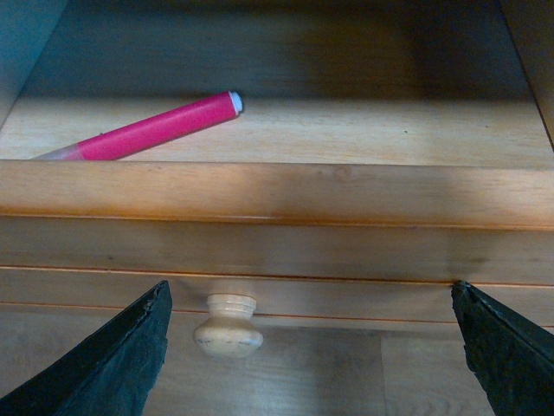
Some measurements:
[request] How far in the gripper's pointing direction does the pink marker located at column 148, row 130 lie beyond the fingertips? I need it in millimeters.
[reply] 99mm
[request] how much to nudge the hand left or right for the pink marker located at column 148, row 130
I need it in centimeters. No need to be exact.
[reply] left: 7cm
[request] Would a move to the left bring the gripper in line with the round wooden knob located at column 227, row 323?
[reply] yes
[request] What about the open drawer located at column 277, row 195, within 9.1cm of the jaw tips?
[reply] yes
